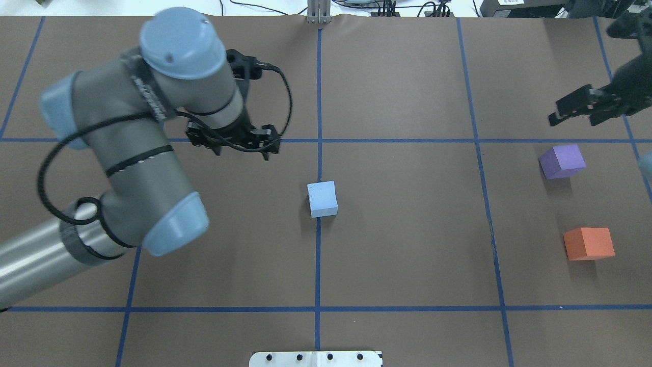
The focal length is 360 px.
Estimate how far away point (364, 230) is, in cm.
82.0
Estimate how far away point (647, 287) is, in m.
0.787
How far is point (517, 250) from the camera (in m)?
0.802
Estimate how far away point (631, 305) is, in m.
0.770
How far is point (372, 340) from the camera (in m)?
0.737
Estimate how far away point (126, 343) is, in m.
0.730
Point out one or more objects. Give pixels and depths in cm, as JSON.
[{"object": "aluminium frame post", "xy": [318, 11], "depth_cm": 98.9}, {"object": "purple foam block", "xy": [560, 161], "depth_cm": 82.2}]
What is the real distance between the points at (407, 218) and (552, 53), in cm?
65.6
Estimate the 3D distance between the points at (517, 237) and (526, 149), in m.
0.234
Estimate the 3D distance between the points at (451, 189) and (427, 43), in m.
0.447
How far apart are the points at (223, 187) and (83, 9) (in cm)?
86.4
